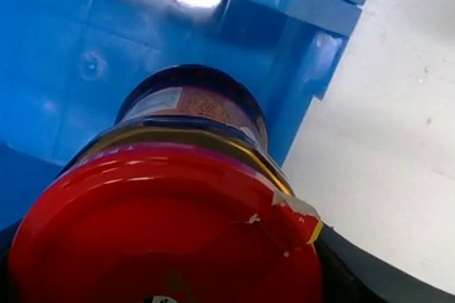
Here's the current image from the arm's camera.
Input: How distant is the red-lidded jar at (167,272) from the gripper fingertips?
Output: ~5.3 centimetres
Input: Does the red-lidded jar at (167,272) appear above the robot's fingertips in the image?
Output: no
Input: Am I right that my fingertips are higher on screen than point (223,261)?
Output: yes
